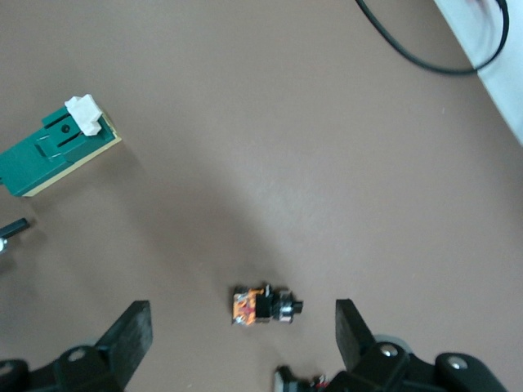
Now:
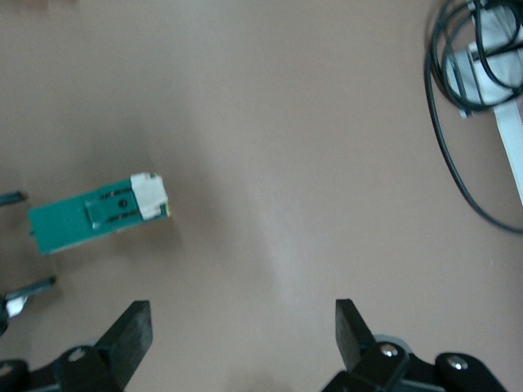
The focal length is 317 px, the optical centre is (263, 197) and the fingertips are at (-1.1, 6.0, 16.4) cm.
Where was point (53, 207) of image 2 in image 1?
[9, 152]
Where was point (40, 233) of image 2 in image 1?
[6, 177]
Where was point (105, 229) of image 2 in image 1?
[60, 159]
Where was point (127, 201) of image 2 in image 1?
[69, 126]
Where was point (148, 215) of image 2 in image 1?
[89, 131]
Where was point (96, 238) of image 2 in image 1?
[56, 172]
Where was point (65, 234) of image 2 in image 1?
[27, 173]
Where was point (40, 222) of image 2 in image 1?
[2, 168]
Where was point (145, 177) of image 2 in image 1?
[76, 99]
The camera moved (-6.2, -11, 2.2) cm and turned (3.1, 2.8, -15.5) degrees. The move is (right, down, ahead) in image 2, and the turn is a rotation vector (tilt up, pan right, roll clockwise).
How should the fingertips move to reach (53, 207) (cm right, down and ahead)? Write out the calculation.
In image 1: (9, 152)
Lens distortion: small
Without the rotation = (9, 152) rotated by (-3.1, -2.8, 15.5) degrees = (6, 98)
Disparity in y = 98 − 207 = -109 px
Pixels from centre = 98 − 197 = -99 px
Depth = (focal length × move down − pixels from centre × move ahead) / disparity = (317 × (-11) − (-99) × 2.2) / (-109) = (-3487 − (-217.8)) / (-109) = -3269.2 / (-109) = 30.0 cm
Right of the camera ≈ -20.1 cm
Down from the camera ≈ 1.0 cm
From the fingertips = (right, down, depth) − fingertips = (-20.1, 1.0, 30.0) − (-1.1, 6.0, 16.4) = (-19.0, -5.0, 13.6) cm
Would closing now pinch that exact spot? no
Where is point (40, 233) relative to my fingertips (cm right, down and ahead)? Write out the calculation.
In image 1: (6, 177)
Lens distortion: small
Without the rotation = (6, 177) rotated by (-3.1, -2.8, 15.5) degrees = (-5, 121)
Disparity in y = 121 − 233 = -112 px
Pixels from centre = 121 − 197 = -76 px
Depth = (focal length × move down − pixels from centre × move ahead) / disparity = (317 × (-11) − (-76) × 2.2) / (-112) = (-3487 − (-167.2)) / (-112) = -3319.8 / (-112) = 29.6 cm
Right of the camera ≈ -21.1 cm
Down from the camera ≈ 3.5 cm
From the fingertips = (right, down, depth) − fingertips = (-21.1, 3.5, 29.6) − (-1.1, 6.0, 16.4) = (-20.0, -2.5, 13.2) cm
Would closing now pinch that exact spot? no
